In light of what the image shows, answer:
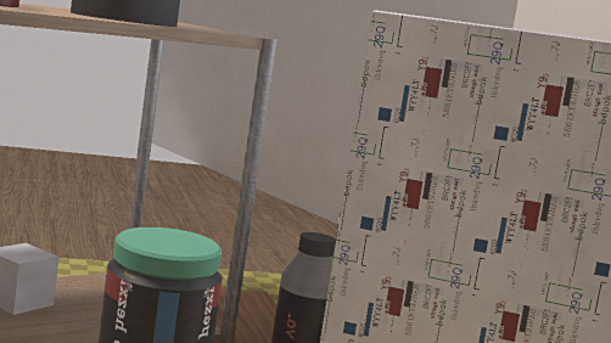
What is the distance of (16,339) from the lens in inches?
27.98

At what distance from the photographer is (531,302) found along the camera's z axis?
503mm

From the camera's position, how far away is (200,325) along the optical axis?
1.865ft

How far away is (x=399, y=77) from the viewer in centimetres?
49.9

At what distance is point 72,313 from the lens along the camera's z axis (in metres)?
0.79

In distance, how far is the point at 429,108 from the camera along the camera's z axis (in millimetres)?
498

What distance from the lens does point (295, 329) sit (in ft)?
2.50

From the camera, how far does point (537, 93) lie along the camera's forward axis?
1.597ft

